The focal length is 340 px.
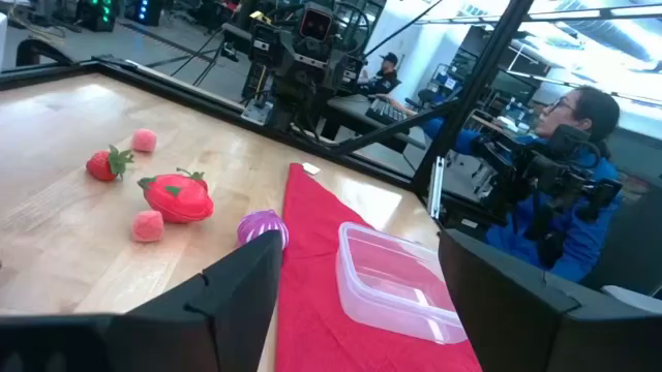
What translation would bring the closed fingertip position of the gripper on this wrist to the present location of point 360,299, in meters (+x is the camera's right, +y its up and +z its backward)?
(0.015, -0.083, -0.201)

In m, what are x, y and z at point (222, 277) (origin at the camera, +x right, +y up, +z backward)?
(-0.024, -0.019, -0.072)

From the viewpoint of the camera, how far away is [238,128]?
2.273 ft

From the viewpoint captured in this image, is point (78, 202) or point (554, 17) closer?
point (78, 202)

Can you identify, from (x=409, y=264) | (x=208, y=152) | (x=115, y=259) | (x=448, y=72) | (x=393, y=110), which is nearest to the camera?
(x=115, y=259)

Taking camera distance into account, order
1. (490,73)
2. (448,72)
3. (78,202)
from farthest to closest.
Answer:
(448,72)
(490,73)
(78,202)

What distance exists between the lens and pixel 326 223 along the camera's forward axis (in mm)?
480

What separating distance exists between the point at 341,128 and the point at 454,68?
3288 millimetres

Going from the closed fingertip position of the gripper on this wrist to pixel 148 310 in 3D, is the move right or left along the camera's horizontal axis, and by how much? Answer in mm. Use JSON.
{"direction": "left", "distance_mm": 43}

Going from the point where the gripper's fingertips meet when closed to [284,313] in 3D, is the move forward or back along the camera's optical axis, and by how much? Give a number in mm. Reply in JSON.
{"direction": "forward", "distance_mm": 187}

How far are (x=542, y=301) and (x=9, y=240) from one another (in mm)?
348

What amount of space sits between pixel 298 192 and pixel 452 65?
12.748 feet

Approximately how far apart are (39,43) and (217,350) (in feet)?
2.413

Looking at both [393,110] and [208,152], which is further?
[393,110]

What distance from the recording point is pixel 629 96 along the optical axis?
360.4 cm

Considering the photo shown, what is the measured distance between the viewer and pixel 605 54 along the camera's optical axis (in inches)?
143.23

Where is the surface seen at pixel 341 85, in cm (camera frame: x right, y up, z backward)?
(1.4, 18.0, -57.9)

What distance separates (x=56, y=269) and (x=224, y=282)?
10.39 inches

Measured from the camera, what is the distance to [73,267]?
0.258 meters

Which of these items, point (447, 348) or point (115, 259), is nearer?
point (115, 259)

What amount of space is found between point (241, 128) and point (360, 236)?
0.416 m

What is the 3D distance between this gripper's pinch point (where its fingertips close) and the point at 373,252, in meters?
0.312

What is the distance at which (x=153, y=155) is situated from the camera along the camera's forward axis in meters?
0.459

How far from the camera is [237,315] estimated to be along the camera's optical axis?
69 mm

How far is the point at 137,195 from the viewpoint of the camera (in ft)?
1.205

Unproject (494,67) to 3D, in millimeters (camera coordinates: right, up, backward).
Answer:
(340, 256, -701)

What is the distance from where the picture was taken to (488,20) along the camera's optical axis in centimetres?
365.5
